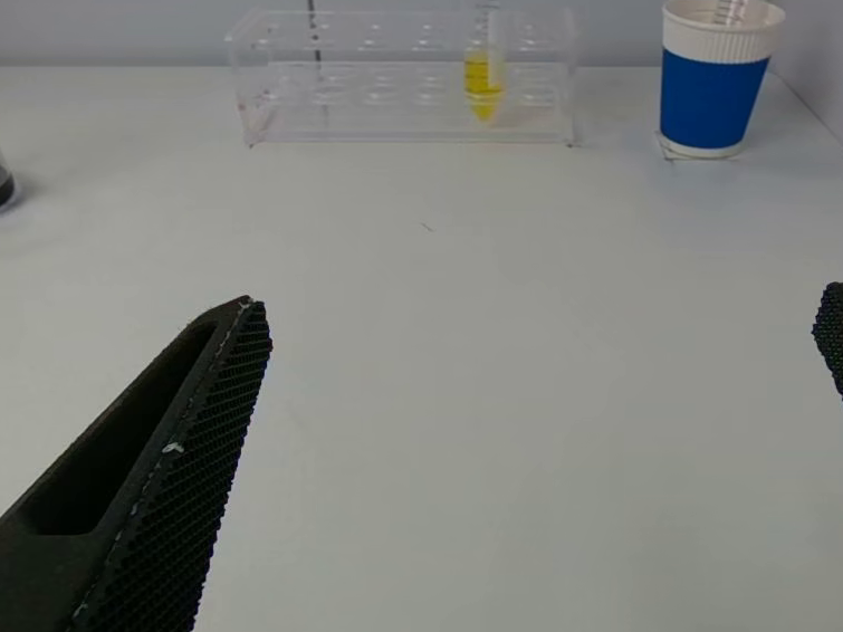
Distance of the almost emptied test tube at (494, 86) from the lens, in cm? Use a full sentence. Looking through the camera, the almost emptied test tube at (494, 86) is about 50.2 cm away.
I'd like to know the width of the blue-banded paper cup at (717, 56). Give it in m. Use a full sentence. In reality, the blue-banded paper cup at (717, 56) is 0.063 m wide.
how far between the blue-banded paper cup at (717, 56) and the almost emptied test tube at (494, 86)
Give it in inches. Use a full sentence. Taking depth into account, the blue-banded paper cup at (717, 56) and the almost emptied test tube at (494, 86) are 5.8 in apart.
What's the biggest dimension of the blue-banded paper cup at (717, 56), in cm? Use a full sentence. Physically, the blue-banded paper cup at (717, 56) is about 8.9 cm in length.
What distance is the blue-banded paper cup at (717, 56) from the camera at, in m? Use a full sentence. From the viewpoint of this photo, the blue-banded paper cup at (717, 56) is 0.451 m away.
